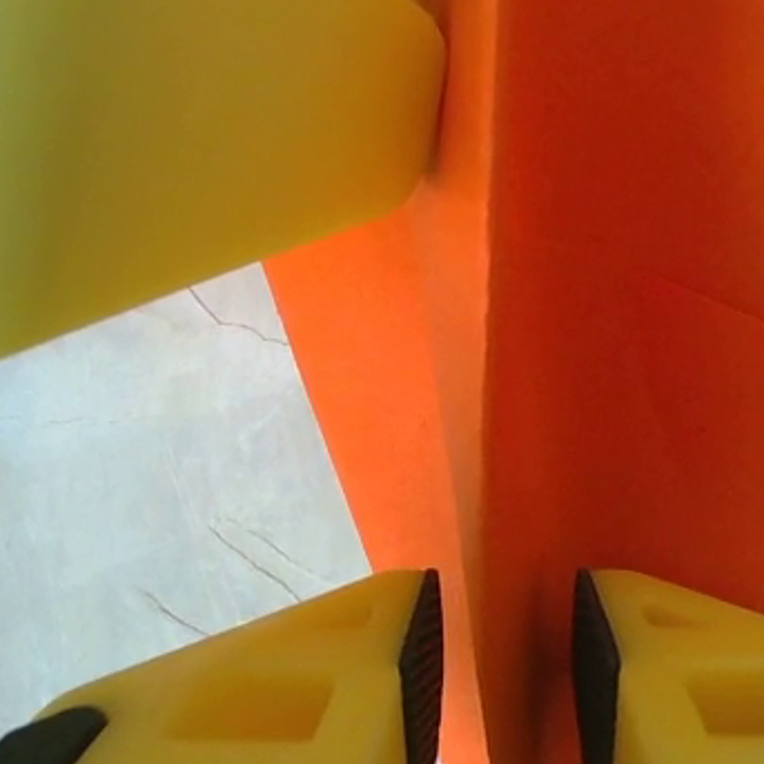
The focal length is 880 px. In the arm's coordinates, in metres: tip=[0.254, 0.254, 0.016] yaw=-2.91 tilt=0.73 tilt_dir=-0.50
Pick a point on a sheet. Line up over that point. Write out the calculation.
Sheet: pixel (684, 81)
Going straight down, the gripper lands at: (509, 613)
Error right in the picture: about 0.019 m
Error up in the picture: about 0.054 m
Picture right, in the arm's axes = (cos(yaw), sin(yaw)) = (cos(-2.91), sin(-2.91)) = (-0.973, -0.230)
Picture up, in the arm's axes = (-sin(yaw), cos(yaw)) = (0.230, -0.973)
Move = error right * picture right + error up * picture up = 0.019 * (-0.973, -0.230) + 0.054 * (0.230, -0.973) = (-0.006, -0.057) m
New position = tip + move = (0.254, 0.254) + (-0.006, -0.057) = (0.248, 0.197) m
Distance to move = sqrt((-0.006)^2 + (-0.057)^2) = 0.057 m
Already lined up (within 0.02 m)? 0.057 >= 0.02, so no
